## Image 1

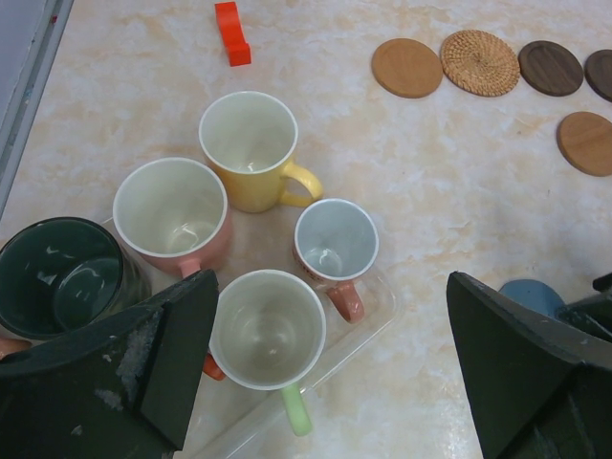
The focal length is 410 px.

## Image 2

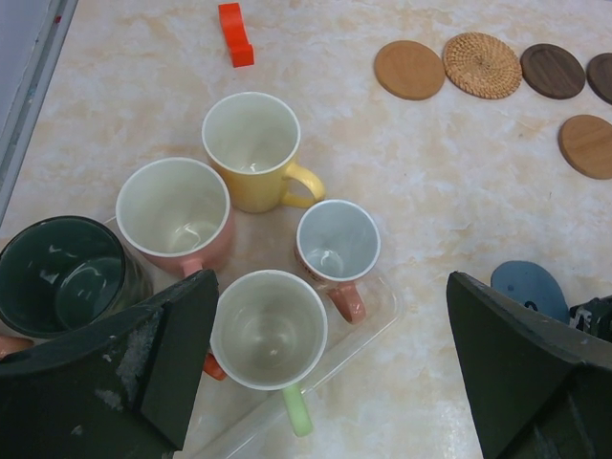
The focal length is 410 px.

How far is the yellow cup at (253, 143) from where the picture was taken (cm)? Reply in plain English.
Maybe 41.0 centimeters.
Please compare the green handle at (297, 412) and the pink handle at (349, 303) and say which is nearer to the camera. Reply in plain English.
The green handle sits closer.
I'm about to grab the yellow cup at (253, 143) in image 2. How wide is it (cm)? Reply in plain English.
Close to 7.3 centimeters.
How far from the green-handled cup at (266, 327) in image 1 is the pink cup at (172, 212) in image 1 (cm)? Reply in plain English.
I'd say 13.5 centimeters.
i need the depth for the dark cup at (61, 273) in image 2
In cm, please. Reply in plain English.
Its depth is about 35.0 centimeters.
